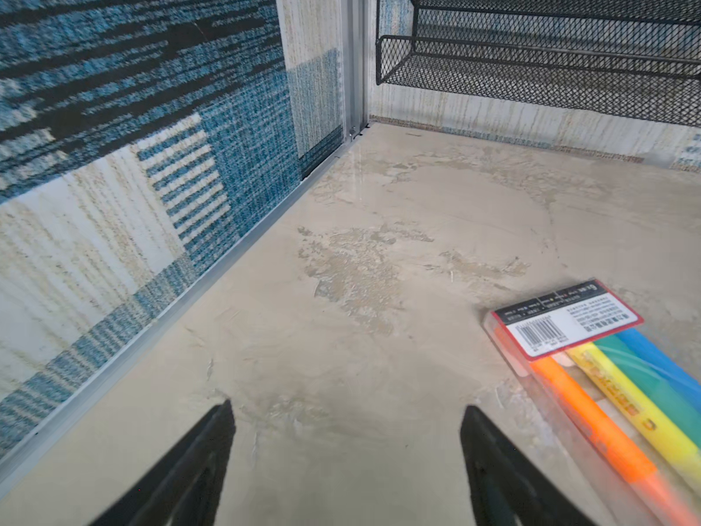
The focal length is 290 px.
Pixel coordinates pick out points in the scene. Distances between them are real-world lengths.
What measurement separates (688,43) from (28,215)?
597 mm

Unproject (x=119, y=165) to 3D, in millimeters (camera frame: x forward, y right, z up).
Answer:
(226, -182, 72)

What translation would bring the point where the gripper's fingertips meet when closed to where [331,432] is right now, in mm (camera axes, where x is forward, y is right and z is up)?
(82, -9, -46)

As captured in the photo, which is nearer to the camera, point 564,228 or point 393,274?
point 393,274

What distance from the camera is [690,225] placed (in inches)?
11.18

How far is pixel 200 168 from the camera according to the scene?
0.951 ft

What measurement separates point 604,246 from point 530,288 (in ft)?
0.310

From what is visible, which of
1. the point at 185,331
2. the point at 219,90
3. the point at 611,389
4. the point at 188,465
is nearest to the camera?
the point at 188,465

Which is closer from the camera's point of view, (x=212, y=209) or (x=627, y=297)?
(x=627, y=297)

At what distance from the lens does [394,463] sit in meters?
0.166

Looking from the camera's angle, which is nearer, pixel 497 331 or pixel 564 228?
pixel 497 331

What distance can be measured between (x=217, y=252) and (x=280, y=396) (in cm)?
20.8

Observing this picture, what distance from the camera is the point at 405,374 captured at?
199 mm

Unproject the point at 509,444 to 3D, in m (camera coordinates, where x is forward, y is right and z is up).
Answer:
(0.075, 0.039, -0.042)

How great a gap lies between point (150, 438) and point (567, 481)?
0.234 m

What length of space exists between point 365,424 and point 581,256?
23.3 cm

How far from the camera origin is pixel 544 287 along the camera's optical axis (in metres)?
0.242

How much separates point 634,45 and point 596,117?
7.8cm

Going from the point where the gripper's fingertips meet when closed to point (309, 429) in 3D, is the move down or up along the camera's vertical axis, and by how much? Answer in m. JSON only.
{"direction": "down", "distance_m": 0.045}

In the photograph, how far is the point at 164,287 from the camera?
29.2 cm

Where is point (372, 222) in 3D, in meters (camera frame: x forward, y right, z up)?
(0.306, 0.022, 0.040)

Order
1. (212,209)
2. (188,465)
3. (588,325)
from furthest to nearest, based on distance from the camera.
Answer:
(212,209) → (588,325) → (188,465)

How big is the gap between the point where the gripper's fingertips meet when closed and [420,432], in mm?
102

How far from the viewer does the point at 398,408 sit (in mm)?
185

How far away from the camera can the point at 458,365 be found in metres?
0.201

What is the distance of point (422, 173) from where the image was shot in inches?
14.40

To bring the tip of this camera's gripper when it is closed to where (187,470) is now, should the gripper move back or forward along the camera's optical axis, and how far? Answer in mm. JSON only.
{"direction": "back", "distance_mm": 24}
